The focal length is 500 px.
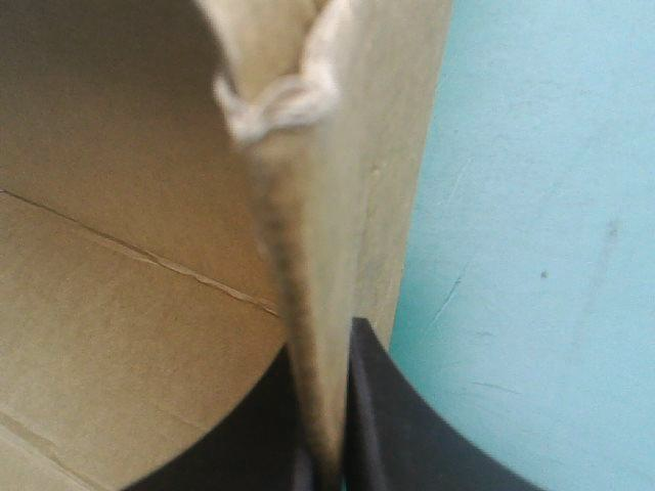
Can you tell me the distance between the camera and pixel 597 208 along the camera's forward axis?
236mm

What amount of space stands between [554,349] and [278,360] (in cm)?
16.3

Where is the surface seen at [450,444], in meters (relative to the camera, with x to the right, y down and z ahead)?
(0.017, 0.031, 0.071)

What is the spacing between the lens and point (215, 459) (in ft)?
0.213

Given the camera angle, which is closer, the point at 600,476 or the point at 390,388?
the point at 390,388

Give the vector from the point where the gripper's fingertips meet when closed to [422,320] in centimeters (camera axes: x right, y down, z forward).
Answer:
(4.3, 1.4, 11.1)

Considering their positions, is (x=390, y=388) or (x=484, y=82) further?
(x=484, y=82)

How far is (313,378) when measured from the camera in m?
0.090

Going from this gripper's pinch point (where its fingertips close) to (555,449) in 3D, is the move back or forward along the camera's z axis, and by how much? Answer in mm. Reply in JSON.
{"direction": "forward", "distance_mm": 81}

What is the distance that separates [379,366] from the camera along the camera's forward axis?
3.72 inches

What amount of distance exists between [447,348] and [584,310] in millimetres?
61

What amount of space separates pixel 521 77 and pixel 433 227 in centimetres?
9.7

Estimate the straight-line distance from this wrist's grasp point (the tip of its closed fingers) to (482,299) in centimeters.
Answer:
13.0

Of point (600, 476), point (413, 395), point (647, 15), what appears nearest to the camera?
point (413, 395)

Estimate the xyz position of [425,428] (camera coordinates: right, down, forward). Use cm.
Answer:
(1.5, 3.1, 7.5)

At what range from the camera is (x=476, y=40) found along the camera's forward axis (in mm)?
286

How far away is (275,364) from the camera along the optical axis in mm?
95

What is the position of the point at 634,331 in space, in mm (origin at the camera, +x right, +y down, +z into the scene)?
(129, 46, 214)

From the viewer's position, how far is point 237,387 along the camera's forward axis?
23.3 centimetres

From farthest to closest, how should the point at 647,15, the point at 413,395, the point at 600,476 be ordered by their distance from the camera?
1. the point at 647,15
2. the point at 600,476
3. the point at 413,395

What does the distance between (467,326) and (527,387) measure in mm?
34

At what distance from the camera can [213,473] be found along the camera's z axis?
0.062 meters

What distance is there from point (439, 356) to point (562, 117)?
0.136m

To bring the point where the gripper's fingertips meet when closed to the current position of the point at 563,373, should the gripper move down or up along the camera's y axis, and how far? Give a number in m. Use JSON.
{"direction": "down", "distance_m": 0.032}

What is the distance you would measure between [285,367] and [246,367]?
5.95 inches

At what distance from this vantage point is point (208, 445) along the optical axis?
0.069 metres
